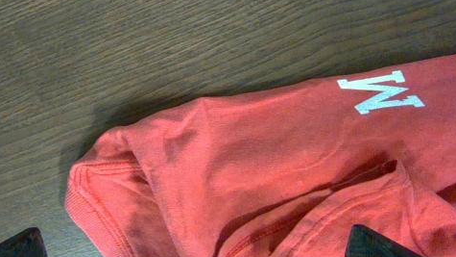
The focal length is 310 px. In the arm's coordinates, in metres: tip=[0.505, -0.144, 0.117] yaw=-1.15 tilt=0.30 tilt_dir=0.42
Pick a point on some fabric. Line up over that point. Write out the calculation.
Fabric: at (222, 191)
Spot straight below the gripper: (197, 161)
Offset right in the picture ≈ 0.016 m
Offset up in the picture ≈ -0.021 m
Picture right, in the arm's axes = (cos(yaw), sin(yaw)) = (cos(-1.15), sin(-1.15)) = (0.408, -0.913)
Picture up, in the arm's axes = (-sin(yaw), cos(yaw)) = (0.913, 0.408)
Move = offset right * picture right + offset up * picture up = 0.016 * (0.408, -0.913) + (-0.021) * (0.913, 0.408) = (-0.013, -0.023) m
Goal = tip + move = (0.505, -0.144) + (-0.013, -0.023) = (0.492, -0.167) m
Length of the move = sqrt((-0.013)^2 + (-0.023)^2) = 0.026 m
Lined up already (within 0.02 m)? 0.026 >= 0.02, so no
